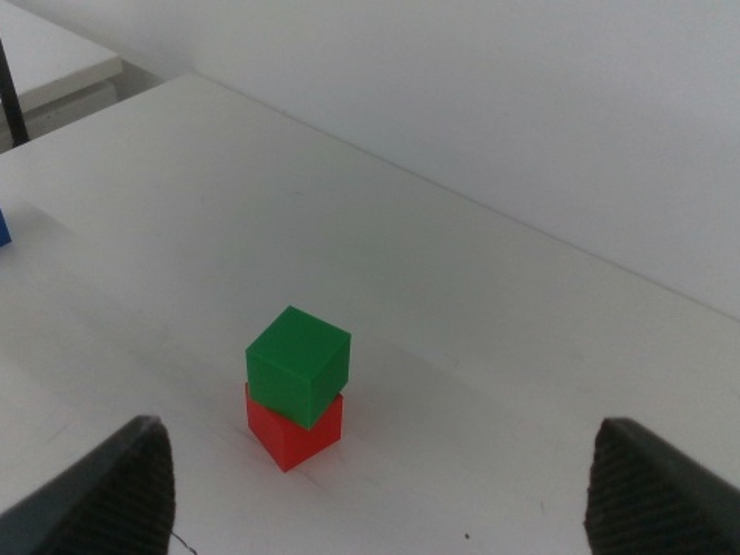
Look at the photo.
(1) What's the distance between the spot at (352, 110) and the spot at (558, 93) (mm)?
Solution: 254 mm
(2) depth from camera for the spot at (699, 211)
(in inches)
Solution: 24.1 in
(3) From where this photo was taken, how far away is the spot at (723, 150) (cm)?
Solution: 57.3 cm
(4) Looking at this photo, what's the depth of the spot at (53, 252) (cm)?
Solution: 64.7 cm
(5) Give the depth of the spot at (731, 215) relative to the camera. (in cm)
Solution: 59.7 cm
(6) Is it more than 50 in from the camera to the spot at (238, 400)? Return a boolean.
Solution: False
